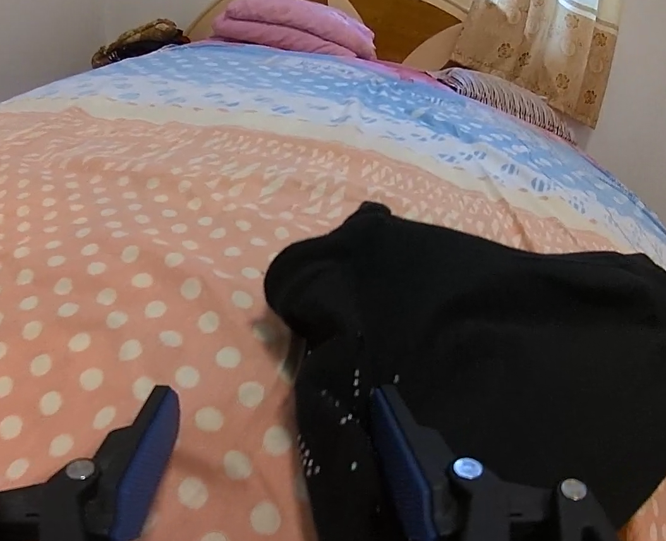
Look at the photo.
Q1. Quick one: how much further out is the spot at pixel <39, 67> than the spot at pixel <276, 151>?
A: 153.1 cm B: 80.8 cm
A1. B

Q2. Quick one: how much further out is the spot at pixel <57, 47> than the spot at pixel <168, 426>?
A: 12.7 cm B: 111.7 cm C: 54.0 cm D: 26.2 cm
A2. B

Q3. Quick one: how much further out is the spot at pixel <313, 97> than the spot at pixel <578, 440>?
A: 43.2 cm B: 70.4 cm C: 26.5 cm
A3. A

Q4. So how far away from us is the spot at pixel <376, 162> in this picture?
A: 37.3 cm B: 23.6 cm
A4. A

